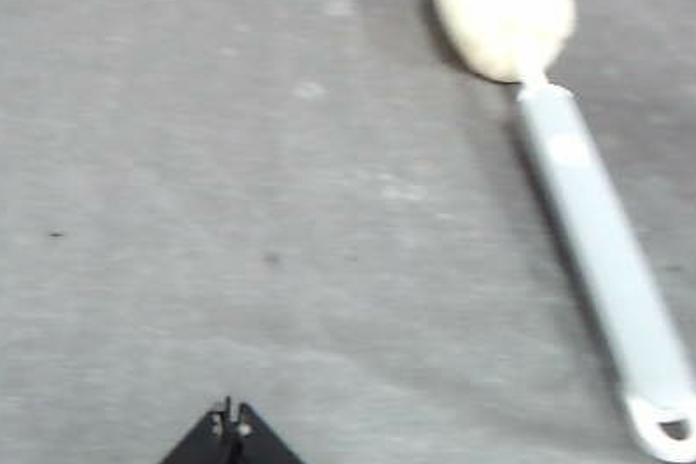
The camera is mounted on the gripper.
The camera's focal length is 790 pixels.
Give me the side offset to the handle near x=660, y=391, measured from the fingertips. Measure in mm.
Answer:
123 mm right.
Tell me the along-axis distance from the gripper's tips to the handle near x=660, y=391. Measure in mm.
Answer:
Close to 88 mm.
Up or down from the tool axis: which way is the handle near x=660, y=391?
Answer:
The gripper should go down.
